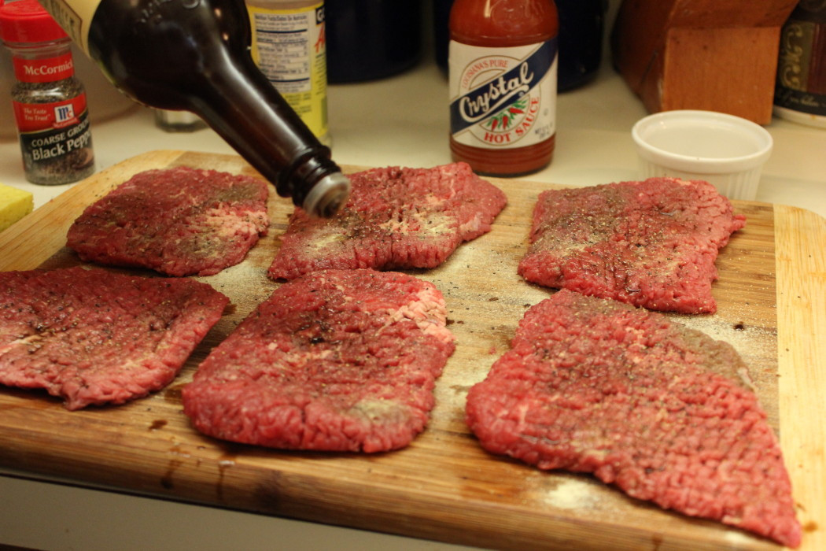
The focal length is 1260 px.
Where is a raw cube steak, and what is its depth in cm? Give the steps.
Pixel: (326, 366)
Endpoints: (185, 411), (445, 329)
Apparent size = √((445 − 185)² + (411 − 329)²) = 273 px
Real size ≈ 12.1 cm
Distance = focal length × real size / apparent size = 1260 × 12.1 / 273 = 55.8 cm
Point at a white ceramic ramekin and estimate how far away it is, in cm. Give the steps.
Pixel: (704, 149)
Endpoints: (631, 134), (765, 161)
Apparent size = √((765 − 631)² + (161 − 134)²) = 137 px
Real size ≈ 7.8 cm
Distance = focal length × real size / apparent size = 1260 × 7.8 / 137 = 71.7 cm
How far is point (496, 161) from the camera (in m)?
0.721
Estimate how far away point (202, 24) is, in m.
0.538
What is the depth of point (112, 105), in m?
0.856
